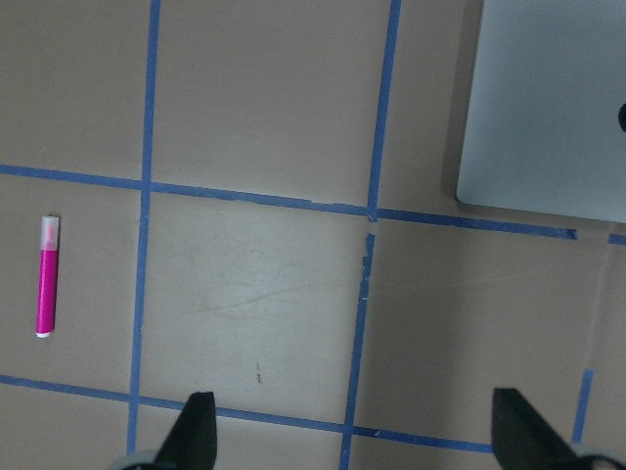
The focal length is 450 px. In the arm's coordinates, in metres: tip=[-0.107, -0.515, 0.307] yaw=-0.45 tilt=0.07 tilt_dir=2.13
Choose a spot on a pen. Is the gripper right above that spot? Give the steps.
Pen: at (49, 259)
Going straight down, the gripper lands at: (348, 268)
Gap right in the picture ≈ -0.321 m
Gap up in the picture ≈ 0.015 m
Picture right, in the arm's axes = (cos(yaw), sin(yaw)) = (cos(-0.45), sin(-0.45)) = (0.900, -0.435)
Picture up, in the arm's axes = (-sin(yaw), cos(yaw)) = (0.435, 0.900)
Move = gap right × picture right + gap up × picture up = -0.321 × (0.900, -0.435) + 0.015 × (0.435, 0.900) = (-0.282, 0.153) m
Target = tip + move = (-0.107, -0.515) + (-0.282, 0.153) = (-0.389, -0.362) m
Length of the move = √((-0.282)² + 0.153²) = 0.321 m
Lined up (within 0.02 m)? 0.321 ≥ 0.02, so no
